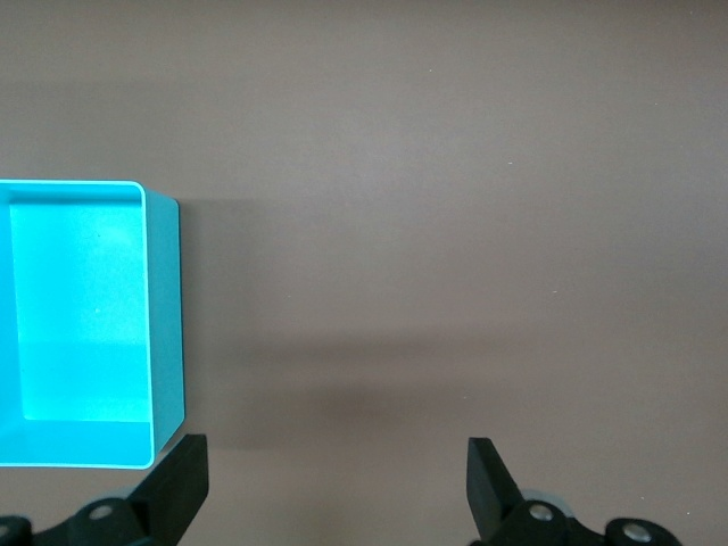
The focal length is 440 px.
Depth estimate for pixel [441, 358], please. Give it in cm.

58.4 cm.

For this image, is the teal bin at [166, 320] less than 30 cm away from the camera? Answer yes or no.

No.

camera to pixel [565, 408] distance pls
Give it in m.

0.588 m.

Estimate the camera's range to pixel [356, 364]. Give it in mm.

587 mm.

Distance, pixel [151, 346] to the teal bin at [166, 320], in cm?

5.0 cm.

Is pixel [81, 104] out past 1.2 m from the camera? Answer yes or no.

No.

